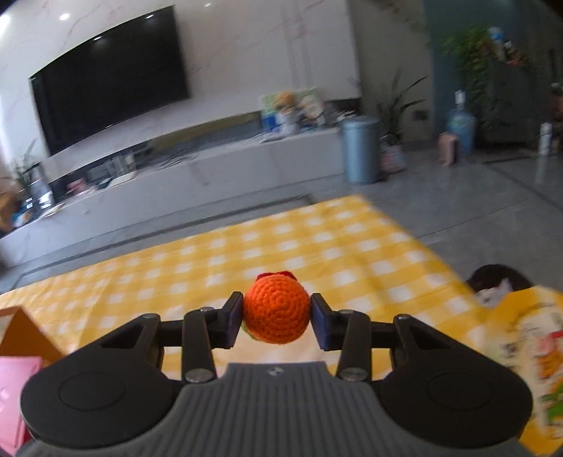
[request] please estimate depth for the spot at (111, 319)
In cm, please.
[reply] 34.2 cm
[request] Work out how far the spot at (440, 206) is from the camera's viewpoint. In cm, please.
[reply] 119.1 cm
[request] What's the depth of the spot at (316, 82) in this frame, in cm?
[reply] 158.3 cm
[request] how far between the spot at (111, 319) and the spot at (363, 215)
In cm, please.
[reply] 47.2 cm
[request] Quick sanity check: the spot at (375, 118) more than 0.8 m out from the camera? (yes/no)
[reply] yes
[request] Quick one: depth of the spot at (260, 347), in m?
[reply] 0.278 m
